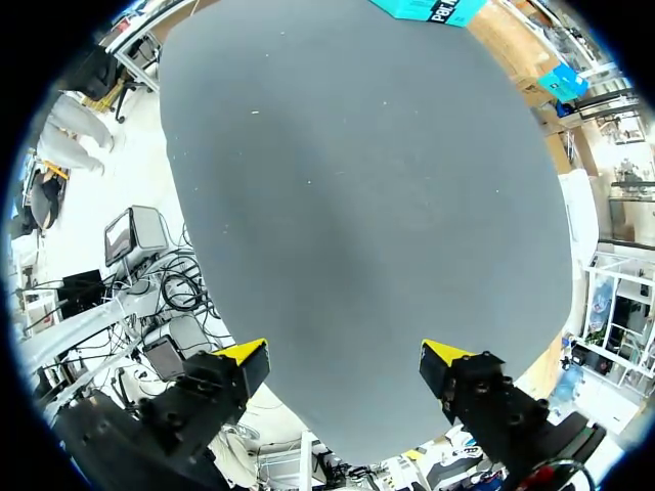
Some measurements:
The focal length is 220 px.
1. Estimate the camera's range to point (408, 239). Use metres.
0.246
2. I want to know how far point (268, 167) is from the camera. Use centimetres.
22.0
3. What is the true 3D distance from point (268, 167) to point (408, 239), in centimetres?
18.5
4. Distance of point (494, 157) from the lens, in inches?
9.8
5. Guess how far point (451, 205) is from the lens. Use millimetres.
248
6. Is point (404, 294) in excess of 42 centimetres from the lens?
nope
